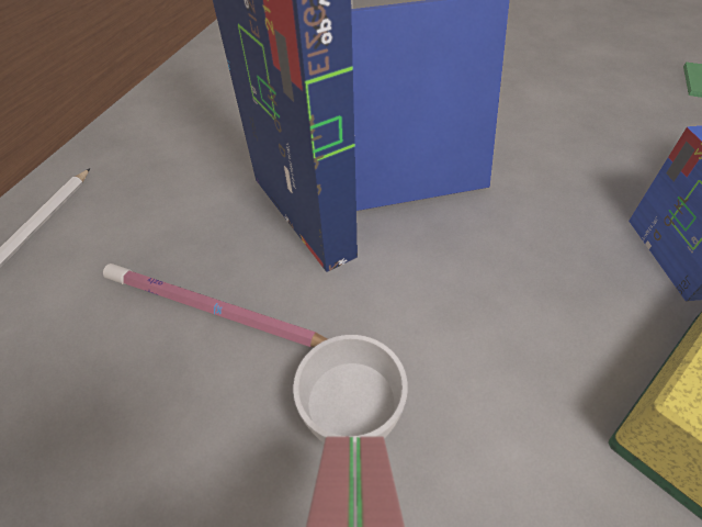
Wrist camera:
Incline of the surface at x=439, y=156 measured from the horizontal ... 75 deg
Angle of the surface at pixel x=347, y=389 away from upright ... 90 deg
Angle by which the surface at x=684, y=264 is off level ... 90 deg
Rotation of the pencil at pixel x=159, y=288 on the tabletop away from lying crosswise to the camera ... 21 deg
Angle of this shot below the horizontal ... 49 deg
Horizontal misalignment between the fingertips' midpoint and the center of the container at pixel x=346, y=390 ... 4.2 centimetres
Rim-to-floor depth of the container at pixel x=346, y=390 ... 1.7 centimetres
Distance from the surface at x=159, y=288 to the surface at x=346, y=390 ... 11.2 centimetres
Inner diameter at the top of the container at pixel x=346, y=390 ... 4.1 centimetres
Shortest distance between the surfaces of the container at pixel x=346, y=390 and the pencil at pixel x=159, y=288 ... 0.4 centimetres
